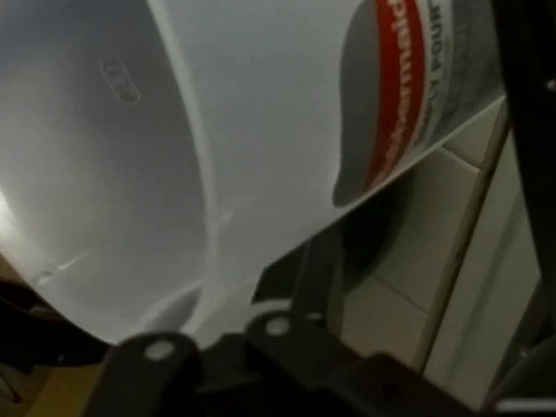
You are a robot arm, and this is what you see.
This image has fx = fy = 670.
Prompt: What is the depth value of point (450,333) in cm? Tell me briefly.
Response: Roughly 38.8 cm.

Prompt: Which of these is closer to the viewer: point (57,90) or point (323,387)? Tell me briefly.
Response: Closer: point (323,387)

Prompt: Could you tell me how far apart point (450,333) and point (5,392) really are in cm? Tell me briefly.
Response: My estimate is 25.1 cm.

